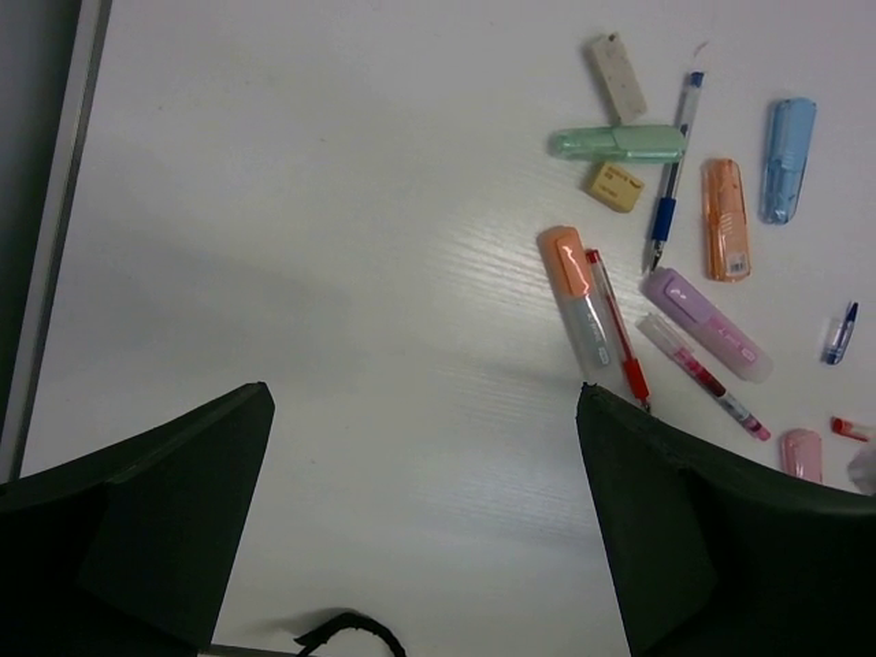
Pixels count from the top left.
**Question:** Would turning the camera left reduce the error in centring the pink marker at (661, 334)?
**Answer:** No

**Question:** Sharing only one half of the picture, left or right, which half would mostly leave out the blue marker at (661, 226)?
**Answer:** Left

